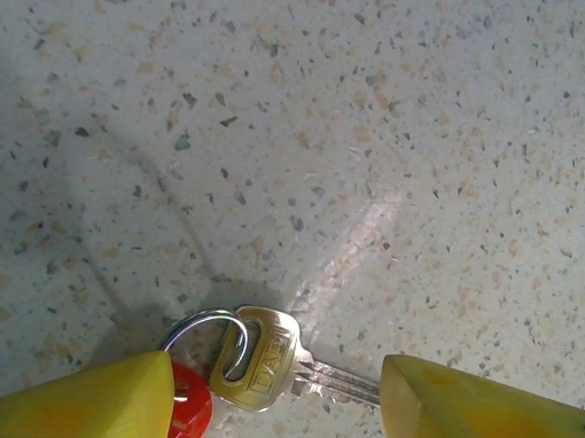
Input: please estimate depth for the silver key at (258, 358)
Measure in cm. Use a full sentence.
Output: From the lens, the silver key at (258, 358) is about 10.8 centimeters away.
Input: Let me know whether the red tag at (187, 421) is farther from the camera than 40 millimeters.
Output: yes
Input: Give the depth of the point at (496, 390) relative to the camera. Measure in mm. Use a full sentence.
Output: The point at (496, 390) lies at roughly 75 millimeters from the camera.
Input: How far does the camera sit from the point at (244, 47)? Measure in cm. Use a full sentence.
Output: Measured from the camera, the point at (244, 47) is 10.3 centimeters away.
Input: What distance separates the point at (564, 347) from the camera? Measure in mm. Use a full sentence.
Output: The point at (564, 347) sits 157 millimeters from the camera.
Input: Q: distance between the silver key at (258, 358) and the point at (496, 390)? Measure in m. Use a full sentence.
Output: The silver key at (258, 358) and the point at (496, 390) are 0.054 meters apart.
